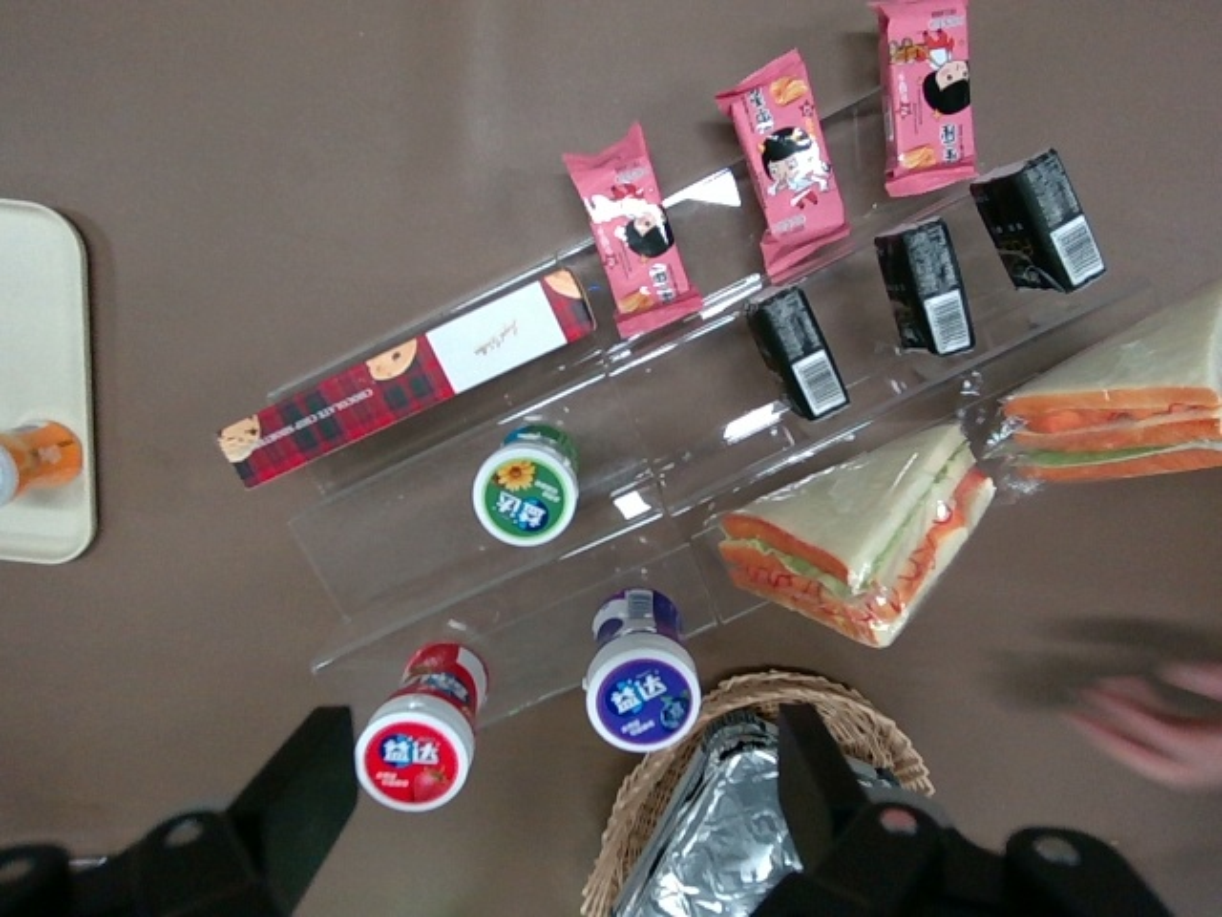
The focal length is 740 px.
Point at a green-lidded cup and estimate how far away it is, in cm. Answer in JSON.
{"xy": [527, 493], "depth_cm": 38.9}
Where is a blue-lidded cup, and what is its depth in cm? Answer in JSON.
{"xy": [644, 694], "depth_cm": 34.7}
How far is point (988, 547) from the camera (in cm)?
57.8
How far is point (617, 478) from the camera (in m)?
0.551
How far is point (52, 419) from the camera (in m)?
0.545
